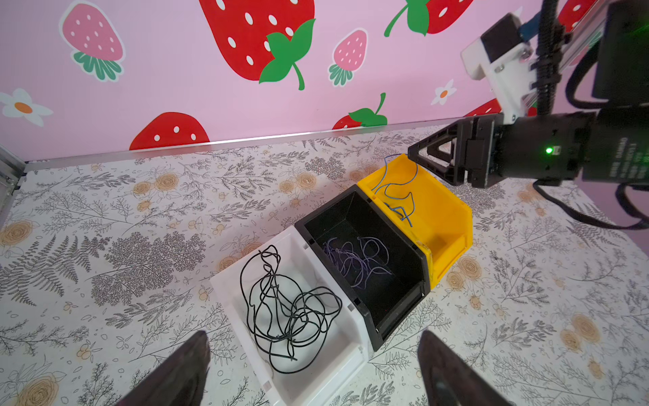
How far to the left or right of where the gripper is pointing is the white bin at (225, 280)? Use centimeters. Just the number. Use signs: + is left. 10
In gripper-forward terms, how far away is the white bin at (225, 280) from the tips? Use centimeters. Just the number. 14
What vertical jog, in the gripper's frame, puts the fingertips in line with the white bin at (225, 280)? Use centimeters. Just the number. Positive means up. -10
